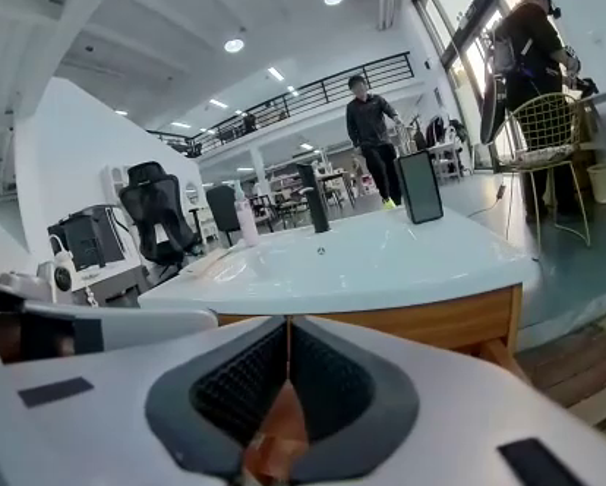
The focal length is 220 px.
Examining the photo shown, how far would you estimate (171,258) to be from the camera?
1685mm

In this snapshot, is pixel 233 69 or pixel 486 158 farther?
pixel 233 69

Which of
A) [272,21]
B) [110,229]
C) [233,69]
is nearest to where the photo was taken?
[110,229]

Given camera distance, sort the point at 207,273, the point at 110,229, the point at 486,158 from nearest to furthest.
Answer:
the point at 207,273 → the point at 110,229 → the point at 486,158

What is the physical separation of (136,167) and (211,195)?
0.666 m

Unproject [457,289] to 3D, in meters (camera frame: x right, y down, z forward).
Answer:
(0.150, 0.049, 0.195)

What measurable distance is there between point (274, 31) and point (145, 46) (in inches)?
144.63

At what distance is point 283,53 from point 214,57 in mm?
2164

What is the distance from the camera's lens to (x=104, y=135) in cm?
272.0

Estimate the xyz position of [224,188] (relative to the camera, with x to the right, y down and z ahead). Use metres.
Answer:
(-0.659, -0.450, 1.742)

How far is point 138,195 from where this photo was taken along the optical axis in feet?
4.751

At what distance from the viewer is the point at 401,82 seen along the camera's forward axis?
4.434 metres

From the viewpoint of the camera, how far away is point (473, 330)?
0.207 m

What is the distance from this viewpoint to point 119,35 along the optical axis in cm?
293.7

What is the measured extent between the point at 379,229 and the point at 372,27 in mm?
7333

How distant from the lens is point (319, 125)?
5559 mm

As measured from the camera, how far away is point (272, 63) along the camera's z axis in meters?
5.269

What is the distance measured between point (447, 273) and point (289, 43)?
7.399 meters

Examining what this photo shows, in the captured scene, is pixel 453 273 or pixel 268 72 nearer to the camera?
pixel 453 273

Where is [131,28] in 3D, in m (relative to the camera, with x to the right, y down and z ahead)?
(-4.229, -5.059, 2.928)

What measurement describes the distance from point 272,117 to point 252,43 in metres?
2.395

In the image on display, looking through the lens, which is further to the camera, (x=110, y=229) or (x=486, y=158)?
(x=486, y=158)

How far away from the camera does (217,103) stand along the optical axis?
651.7 cm
